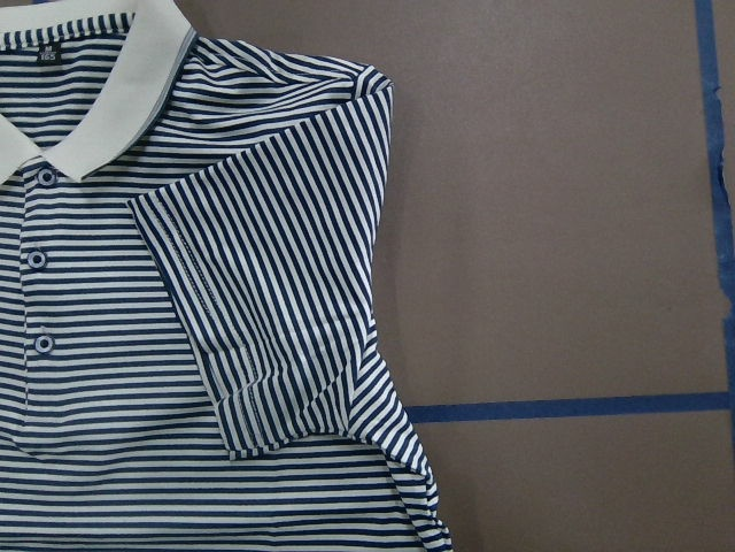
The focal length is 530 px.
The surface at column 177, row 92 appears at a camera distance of 315 millimeters.
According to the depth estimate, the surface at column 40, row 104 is 328 millimeters from the camera.
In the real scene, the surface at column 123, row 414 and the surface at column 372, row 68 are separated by 245 millimeters, point to point.
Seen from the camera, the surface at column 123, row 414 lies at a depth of 300 millimeters.
